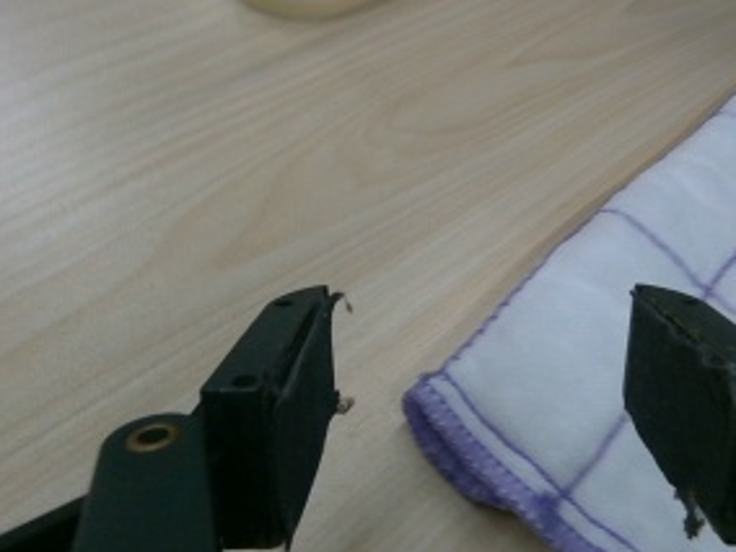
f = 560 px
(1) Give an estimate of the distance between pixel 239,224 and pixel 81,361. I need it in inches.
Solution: I'd say 2.4 inches.
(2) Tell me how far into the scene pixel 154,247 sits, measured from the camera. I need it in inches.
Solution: About 7.3 inches from the camera.
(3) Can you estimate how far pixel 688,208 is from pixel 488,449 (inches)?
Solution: approx 4.6 inches
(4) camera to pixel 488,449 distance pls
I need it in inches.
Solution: I'd say 5.4 inches.
